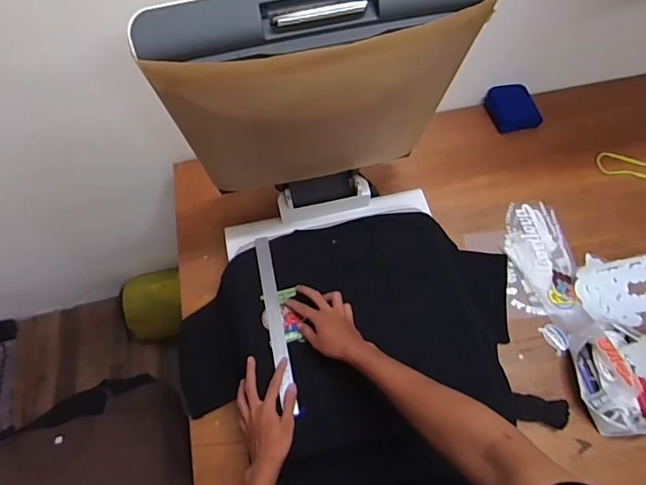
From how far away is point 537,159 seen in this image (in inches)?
42.52

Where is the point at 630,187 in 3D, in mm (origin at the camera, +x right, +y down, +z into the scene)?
(725, -129, 1040)

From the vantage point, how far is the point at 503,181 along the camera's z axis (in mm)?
1036

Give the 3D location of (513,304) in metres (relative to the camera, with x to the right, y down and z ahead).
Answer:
(0.392, 0.127, 0.907)

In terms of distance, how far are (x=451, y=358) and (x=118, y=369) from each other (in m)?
1.40

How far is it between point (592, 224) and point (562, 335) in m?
0.32

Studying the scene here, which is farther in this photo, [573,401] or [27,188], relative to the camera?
[27,188]

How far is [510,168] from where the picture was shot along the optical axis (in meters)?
1.05

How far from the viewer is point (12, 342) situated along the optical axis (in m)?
1.66

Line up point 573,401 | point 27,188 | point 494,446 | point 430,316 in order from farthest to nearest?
point 27,188
point 573,401
point 430,316
point 494,446

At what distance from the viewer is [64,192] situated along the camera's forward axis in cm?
167.3

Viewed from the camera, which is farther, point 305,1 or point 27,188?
point 27,188

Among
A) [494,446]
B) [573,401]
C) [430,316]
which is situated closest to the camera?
[494,446]

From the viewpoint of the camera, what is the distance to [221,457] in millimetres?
787

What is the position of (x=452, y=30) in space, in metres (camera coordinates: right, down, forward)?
(0.152, -0.249, 0.517)

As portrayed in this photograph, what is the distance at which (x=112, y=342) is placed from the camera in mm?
1668

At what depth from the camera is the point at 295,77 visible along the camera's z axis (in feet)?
1.79

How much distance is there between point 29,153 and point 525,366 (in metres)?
1.72

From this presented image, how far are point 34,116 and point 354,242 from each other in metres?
1.36

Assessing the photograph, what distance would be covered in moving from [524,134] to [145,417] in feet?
3.73

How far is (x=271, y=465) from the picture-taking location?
63.4 centimetres

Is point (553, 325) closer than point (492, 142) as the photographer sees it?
Yes

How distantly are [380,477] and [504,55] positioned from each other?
1.03m
